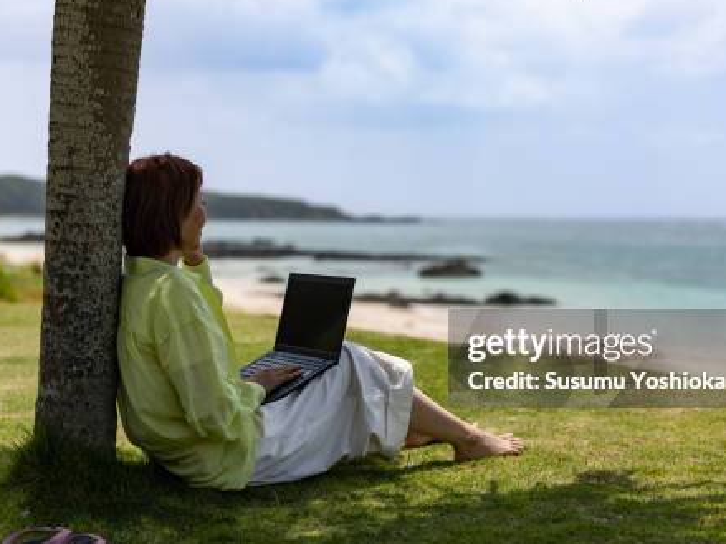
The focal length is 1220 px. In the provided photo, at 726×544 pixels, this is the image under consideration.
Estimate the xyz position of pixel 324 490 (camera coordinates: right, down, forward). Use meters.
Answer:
(-0.15, 0.89, 4.99)

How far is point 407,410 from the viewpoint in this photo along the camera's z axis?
16.6 feet

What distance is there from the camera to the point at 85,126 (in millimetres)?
4613

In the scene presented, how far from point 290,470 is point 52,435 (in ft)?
3.12

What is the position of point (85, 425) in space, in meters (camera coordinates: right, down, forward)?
(-1.07, 0.59, 4.72)

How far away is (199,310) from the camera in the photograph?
444 centimetres

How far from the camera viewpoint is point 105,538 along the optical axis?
4282mm

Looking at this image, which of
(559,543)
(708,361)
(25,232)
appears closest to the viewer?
(559,543)

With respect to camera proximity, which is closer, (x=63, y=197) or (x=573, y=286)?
(x=63, y=197)

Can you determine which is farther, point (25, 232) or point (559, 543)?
point (25, 232)

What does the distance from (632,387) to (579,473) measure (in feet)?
8.96

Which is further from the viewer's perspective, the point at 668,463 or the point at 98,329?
the point at 668,463

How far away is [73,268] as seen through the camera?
461 cm

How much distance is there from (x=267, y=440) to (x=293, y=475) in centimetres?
27

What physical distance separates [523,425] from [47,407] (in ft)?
9.43

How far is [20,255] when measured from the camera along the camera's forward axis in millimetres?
39446

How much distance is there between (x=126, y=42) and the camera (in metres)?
4.71

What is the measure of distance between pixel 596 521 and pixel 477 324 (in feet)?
50.1

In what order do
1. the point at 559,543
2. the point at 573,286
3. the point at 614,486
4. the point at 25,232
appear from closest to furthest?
the point at 559,543, the point at 614,486, the point at 573,286, the point at 25,232

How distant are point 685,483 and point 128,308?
2.44m

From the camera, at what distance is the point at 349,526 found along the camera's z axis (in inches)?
175

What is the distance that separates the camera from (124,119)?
186 inches

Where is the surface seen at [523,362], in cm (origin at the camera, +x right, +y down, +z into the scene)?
(122, 69, 931)
